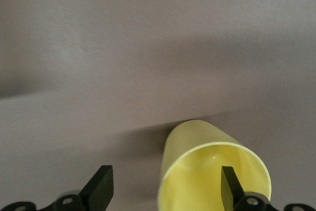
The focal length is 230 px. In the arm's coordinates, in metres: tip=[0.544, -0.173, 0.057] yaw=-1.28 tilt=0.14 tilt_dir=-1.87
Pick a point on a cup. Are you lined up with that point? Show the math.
Cup: at (196, 196)
Where the gripper would land: (166, 183)
Gap right in the picture ≈ 0.027 m
Gap up in the picture ≈ -0.029 m
Picture right, in the arm's axes = (cos(yaw), sin(yaw)) = (cos(-1.28), sin(-1.28)) = (0.287, -0.958)
Picture up, in the arm's axes = (-sin(yaw), cos(yaw)) = (0.958, 0.287)
Move = gap right * picture right + gap up * picture up = 0.027 * (0.287, -0.958) + (-0.029) * (0.958, 0.287) = (-0.020, -0.034) m
Goal = tip + move = (0.544, -0.173) + (-0.020, -0.034) = (0.524, -0.207) m
Length of the move = sqrt((-0.020)^2 + (-0.034)^2) = 0.039 m
Lined up (within 0.02 m)? 0.039 >= 0.02, so no
